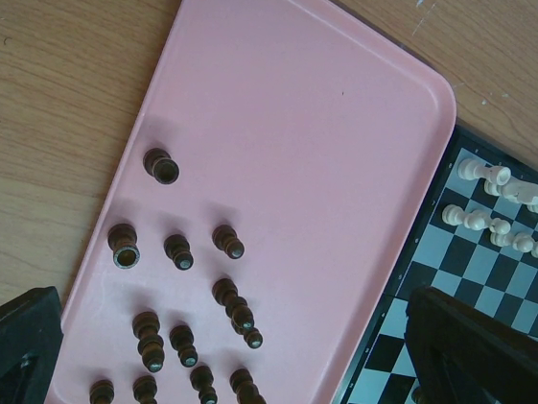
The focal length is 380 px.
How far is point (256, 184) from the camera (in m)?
0.250
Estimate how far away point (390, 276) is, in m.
0.293
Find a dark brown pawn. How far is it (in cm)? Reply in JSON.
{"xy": [146, 326], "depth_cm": 23.1}
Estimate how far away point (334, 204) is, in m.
0.274
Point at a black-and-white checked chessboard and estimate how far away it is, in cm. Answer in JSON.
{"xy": [496, 279], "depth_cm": 33.5}
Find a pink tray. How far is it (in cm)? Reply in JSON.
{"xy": [306, 130], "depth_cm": 25.4}
